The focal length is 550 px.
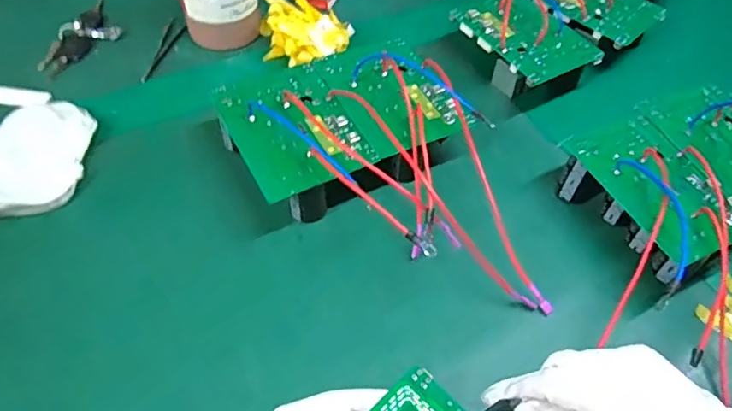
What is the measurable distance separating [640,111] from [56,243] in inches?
22.45

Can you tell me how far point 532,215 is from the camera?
54.3 centimetres

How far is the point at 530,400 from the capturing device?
0.34 meters

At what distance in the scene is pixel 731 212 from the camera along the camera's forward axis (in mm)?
466

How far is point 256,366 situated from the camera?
1.454 feet

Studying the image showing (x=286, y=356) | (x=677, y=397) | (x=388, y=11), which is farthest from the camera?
(x=388, y=11)

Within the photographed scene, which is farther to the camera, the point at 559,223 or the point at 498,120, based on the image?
the point at 498,120

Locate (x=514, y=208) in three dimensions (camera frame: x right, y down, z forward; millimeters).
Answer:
(149, 2, 546)

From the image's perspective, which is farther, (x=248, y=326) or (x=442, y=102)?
(x=442, y=102)

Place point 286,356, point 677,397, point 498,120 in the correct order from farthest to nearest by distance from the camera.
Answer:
point 498,120
point 286,356
point 677,397

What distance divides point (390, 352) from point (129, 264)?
0.765 feet

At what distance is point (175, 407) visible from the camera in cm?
42.3

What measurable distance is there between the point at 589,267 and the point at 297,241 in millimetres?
273

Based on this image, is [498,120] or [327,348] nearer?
[327,348]

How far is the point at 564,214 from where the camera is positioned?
1.774 ft

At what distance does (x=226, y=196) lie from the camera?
21.30 inches

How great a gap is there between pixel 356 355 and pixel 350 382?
2.2cm

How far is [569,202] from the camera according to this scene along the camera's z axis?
538 mm

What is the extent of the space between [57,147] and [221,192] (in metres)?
0.16

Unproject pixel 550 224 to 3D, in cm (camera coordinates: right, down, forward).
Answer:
(18.3, 1.8, 53.7)

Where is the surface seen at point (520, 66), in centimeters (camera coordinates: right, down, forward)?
(17.0, -15.3, 58.9)

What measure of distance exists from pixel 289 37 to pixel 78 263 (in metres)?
0.32

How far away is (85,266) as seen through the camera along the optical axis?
48.4cm
